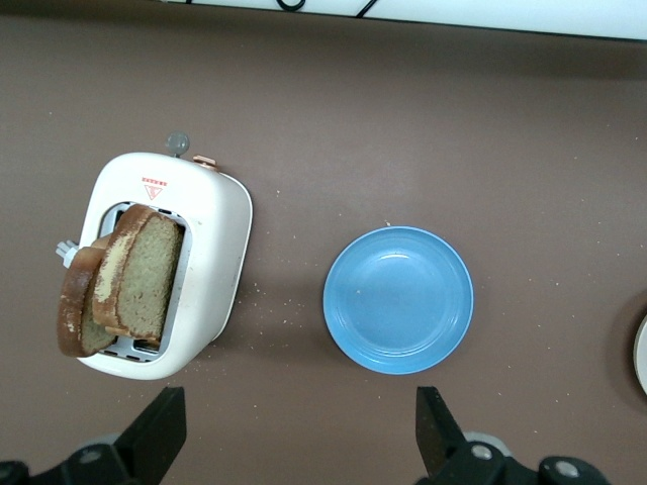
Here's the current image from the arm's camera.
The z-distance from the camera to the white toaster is 0.372 m.
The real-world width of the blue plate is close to 0.198 m.
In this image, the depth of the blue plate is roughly 0.534 m.
